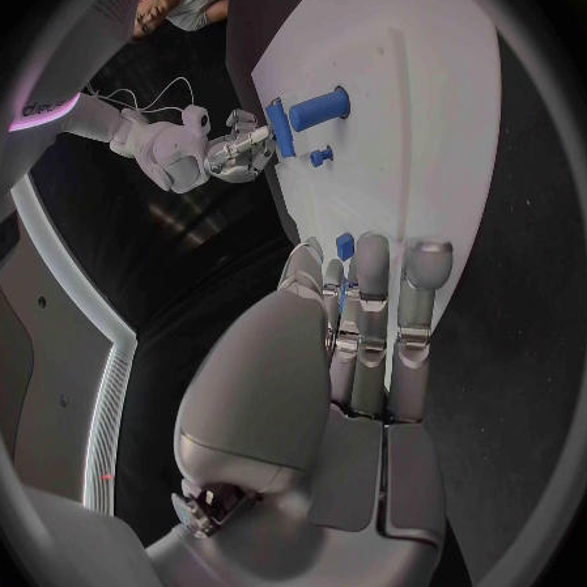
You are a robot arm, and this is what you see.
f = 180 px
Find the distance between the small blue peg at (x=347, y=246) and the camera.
18.6 cm.
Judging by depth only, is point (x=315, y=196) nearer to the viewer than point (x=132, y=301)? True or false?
True.
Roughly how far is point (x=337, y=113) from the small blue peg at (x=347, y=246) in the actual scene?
10.9 cm.
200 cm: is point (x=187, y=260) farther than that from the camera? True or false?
False.
